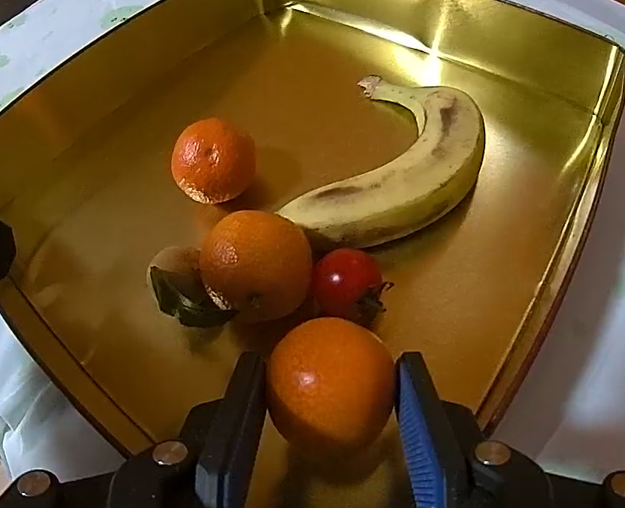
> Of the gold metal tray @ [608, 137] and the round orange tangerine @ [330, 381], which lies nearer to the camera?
round orange tangerine
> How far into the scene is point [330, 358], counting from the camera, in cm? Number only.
10.6
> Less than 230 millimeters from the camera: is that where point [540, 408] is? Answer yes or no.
yes
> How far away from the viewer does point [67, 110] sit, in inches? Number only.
9.8
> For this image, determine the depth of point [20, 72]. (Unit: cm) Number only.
36.2
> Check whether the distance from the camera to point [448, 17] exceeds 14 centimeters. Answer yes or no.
yes
